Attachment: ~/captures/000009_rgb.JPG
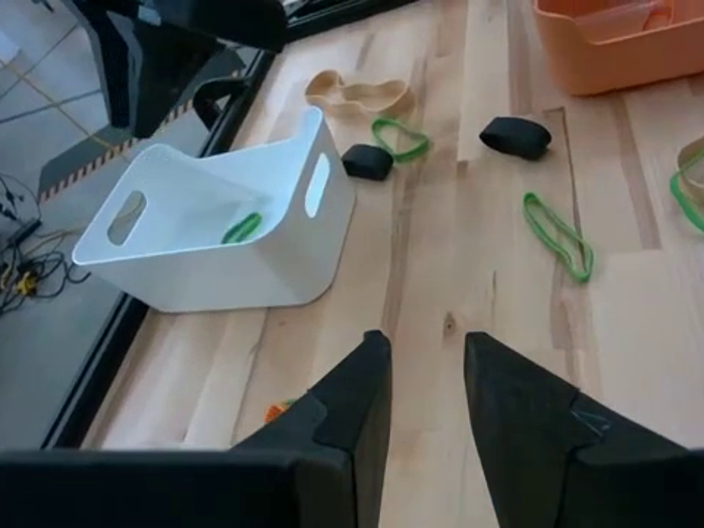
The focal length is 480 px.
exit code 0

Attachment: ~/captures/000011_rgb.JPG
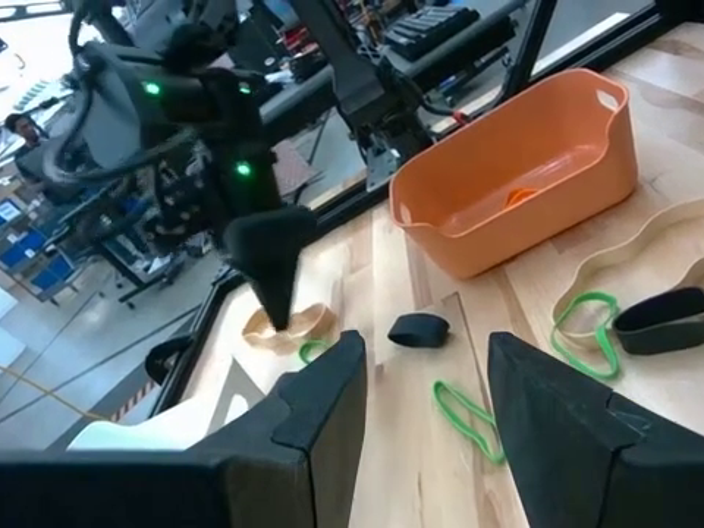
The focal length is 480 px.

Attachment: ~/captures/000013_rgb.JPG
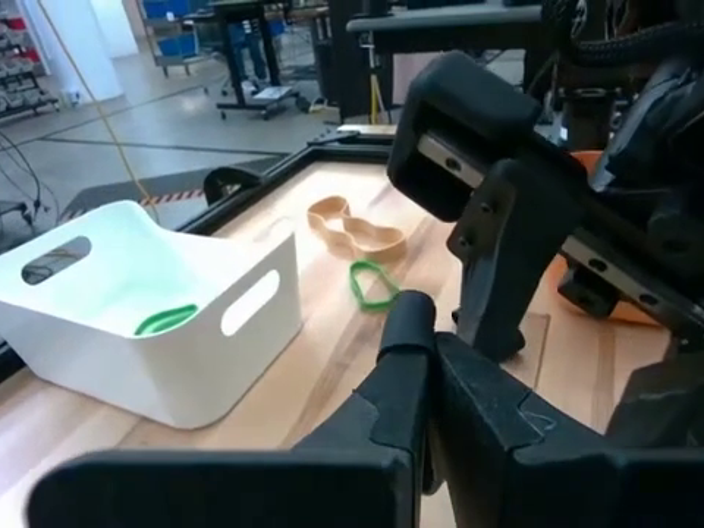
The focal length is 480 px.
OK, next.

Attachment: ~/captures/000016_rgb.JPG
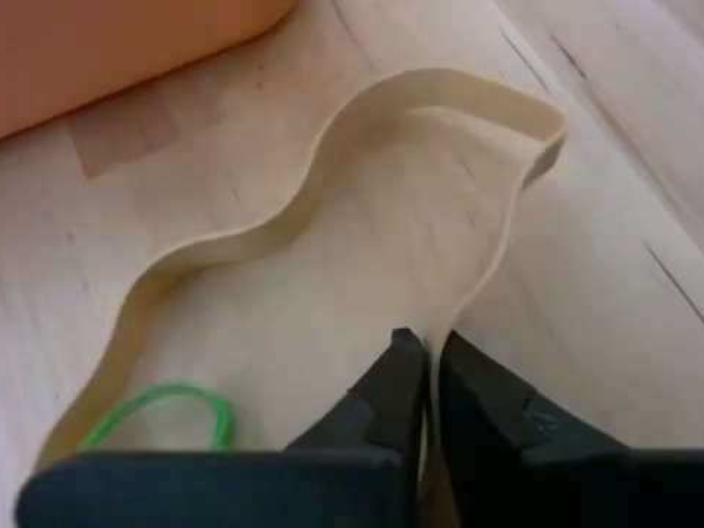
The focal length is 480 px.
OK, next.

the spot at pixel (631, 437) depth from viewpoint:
10 centimetres
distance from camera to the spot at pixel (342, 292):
12 centimetres
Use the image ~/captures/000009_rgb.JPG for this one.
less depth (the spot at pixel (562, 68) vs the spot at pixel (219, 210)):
The spot at pixel (562, 68)
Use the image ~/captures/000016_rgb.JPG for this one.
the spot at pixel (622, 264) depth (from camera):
11 centimetres
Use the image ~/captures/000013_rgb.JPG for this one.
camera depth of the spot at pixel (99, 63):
494 centimetres
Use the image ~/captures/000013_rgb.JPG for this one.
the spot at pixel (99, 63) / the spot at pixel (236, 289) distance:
564 centimetres
